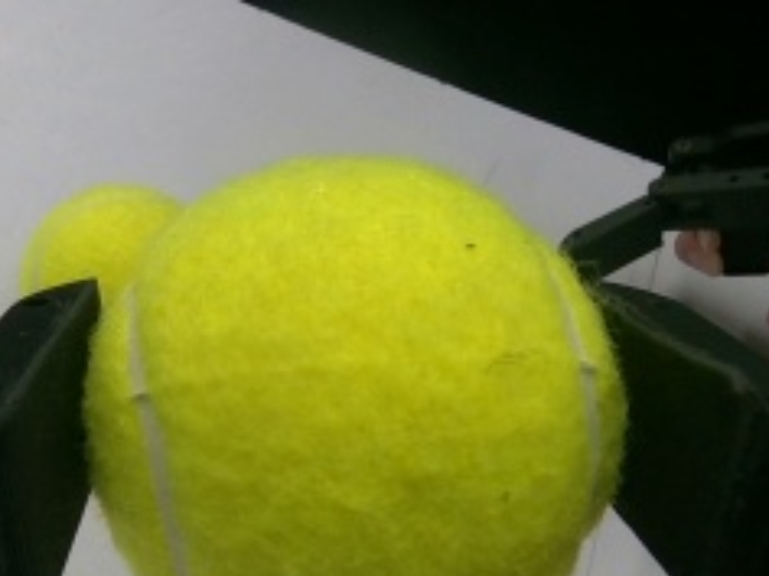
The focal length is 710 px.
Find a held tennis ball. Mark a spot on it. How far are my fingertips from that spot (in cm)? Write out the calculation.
Where the fingertips would meet: at (324, 360), depth ~ 10.8 cm
Held tennis ball: at (360, 411), depth ~ 7.6 cm
Ahead = object depth - fingertip depth = 7.6 - 10.8 = -3.2 cm
Right of the fingertips ~ 0.2 cm
Down from the fingertips ~ 0.7 cm
Straight-line distance = sqrt(ahead**2 + right**2 + down**2) = sqrt((-3.2)**2 + 0.2**2 + 0.7**2) = 3.3 cm
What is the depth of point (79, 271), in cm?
20.1
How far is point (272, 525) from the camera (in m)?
0.08
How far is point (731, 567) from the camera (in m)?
0.08
